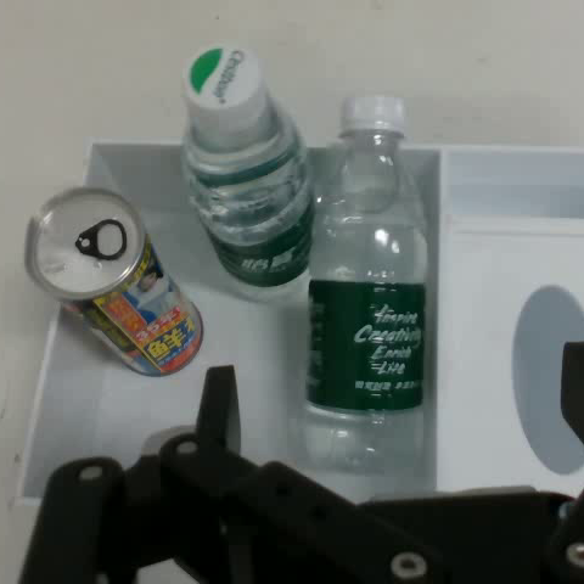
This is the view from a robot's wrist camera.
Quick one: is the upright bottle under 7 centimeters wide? Yes
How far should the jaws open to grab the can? About 4.8 centimeters, judging by the image.
